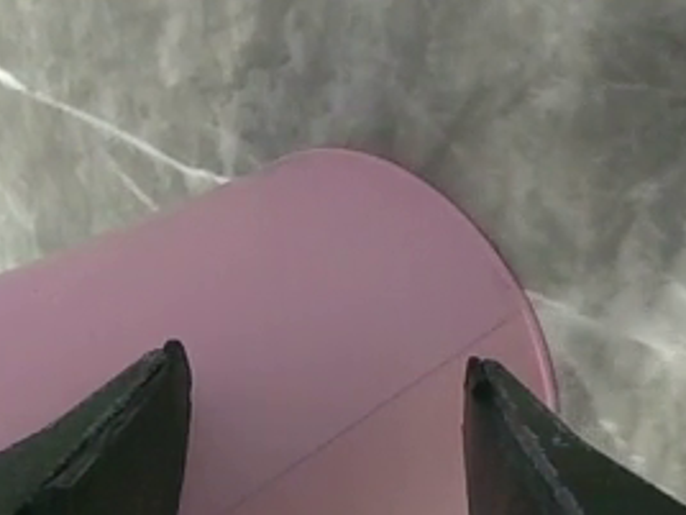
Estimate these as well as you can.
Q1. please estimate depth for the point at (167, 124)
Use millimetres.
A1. 270 millimetres

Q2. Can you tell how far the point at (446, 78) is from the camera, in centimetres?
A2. 20.1 centimetres

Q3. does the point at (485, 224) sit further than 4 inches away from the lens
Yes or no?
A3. yes

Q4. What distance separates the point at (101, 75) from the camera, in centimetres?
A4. 28.3 centimetres

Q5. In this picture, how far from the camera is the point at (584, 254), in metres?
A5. 0.193 metres

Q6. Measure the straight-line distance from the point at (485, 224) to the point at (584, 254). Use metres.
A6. 0.023 metres

